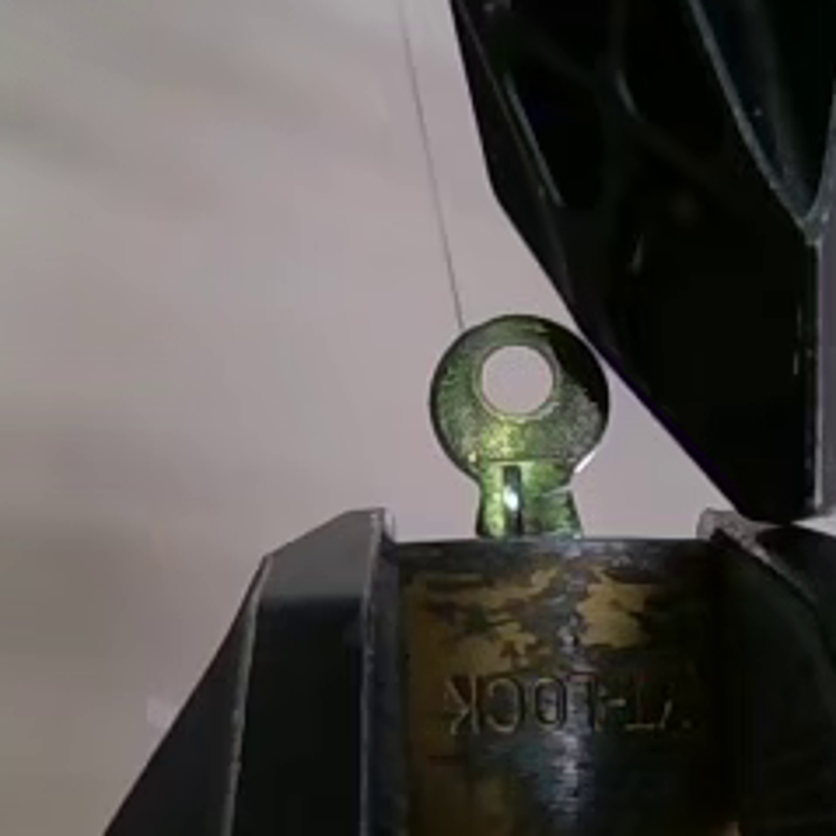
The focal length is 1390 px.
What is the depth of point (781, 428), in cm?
9.4
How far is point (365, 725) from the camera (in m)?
0.072
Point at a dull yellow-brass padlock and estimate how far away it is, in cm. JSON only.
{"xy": [554, 715], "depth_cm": 9.5}
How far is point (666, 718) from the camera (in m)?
0.094
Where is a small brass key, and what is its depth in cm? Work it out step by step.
Location: (519, 418)
Opposite edges: (435, 426), (606, 426)
Size in pixels = 606 − 435 = 171 px
Physical size ≈ 1.3 cm
Distance = focal length × physical size ÷ size in pixels = 1390 × 1.3 ÷ 171 = 10.6 cm
